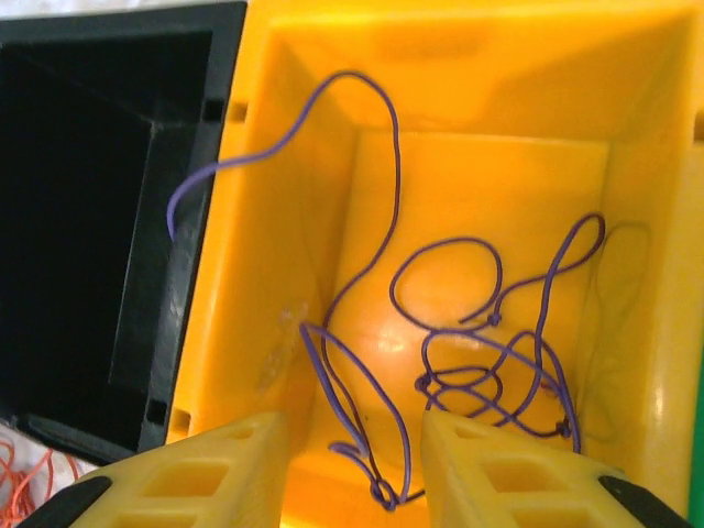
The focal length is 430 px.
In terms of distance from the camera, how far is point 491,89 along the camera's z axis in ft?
0.43

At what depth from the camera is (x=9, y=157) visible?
17.1cm

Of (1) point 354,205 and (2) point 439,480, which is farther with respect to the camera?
(1) point 354,205

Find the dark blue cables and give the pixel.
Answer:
(484,380)

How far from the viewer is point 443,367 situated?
0.17 meters

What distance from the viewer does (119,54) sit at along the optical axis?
153mm

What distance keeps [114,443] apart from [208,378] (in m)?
0.09

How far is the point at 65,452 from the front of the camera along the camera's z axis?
188mm

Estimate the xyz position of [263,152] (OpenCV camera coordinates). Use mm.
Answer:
(-25, -33, 123)

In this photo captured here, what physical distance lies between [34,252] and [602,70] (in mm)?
221

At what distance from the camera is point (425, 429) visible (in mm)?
90

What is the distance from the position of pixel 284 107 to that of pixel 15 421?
18.1 cm

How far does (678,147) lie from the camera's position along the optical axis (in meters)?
0.09

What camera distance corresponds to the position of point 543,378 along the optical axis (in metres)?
0.16

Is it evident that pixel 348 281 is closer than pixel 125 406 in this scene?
Yes

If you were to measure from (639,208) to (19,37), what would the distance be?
8.41 inches

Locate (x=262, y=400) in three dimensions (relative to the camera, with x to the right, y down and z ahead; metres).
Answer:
(-0.031, 0.045, 0.148)

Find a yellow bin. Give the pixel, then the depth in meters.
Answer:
(462,66), 0.122 meters

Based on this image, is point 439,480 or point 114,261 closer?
point 439,480
